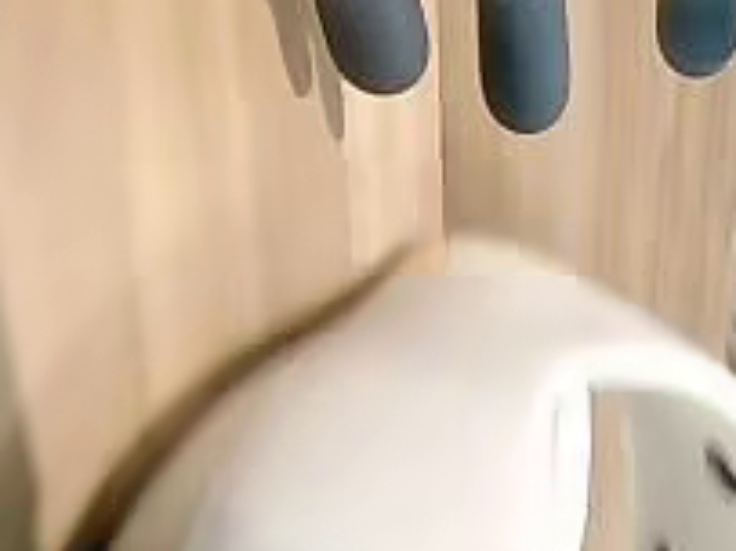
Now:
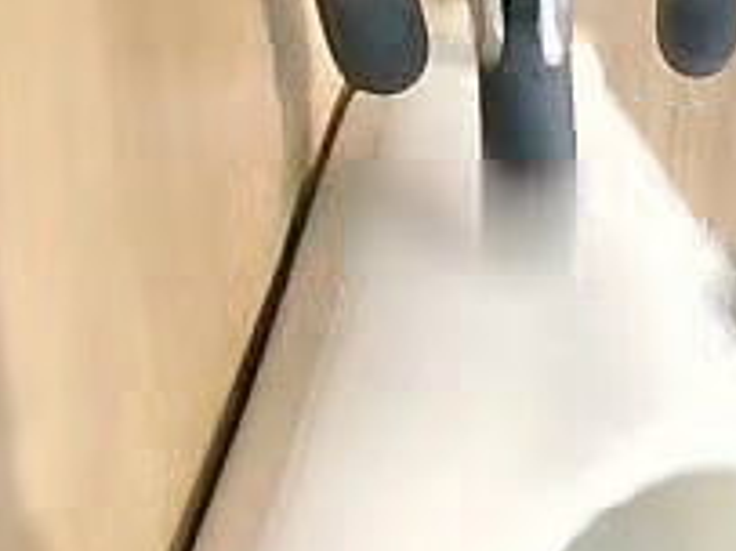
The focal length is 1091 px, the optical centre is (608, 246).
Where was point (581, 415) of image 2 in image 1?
out of view
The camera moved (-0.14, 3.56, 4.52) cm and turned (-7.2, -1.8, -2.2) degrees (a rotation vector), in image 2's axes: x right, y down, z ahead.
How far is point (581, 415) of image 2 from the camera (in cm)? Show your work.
In image 1: out of view, so can't triangulate
Depth by eye ≈ 13.1 cm
